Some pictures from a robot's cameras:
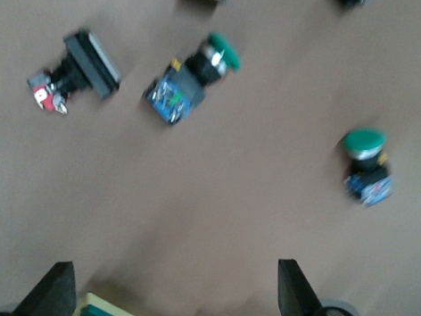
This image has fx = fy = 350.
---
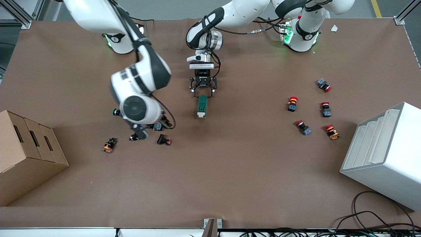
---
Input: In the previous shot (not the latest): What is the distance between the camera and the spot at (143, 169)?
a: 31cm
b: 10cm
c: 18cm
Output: a: 31cm
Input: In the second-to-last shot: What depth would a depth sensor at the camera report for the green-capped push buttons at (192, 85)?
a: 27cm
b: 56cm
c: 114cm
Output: a: 27cm
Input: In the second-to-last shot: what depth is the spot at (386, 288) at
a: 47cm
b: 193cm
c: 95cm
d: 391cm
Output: a: 47cm
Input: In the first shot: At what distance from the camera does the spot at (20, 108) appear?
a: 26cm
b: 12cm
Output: a: 26cm
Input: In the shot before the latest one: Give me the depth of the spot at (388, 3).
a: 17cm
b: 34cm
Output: b: 34cm
